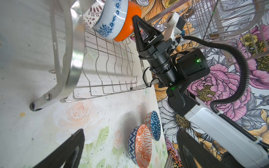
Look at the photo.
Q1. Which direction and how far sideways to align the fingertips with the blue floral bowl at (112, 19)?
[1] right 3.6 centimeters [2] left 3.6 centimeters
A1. 2

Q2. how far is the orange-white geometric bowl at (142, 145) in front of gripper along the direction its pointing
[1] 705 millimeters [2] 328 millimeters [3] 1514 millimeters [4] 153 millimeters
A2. 4

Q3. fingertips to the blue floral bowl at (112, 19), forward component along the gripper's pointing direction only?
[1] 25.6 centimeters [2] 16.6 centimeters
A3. 2

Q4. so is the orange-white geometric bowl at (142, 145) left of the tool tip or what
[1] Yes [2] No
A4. 2

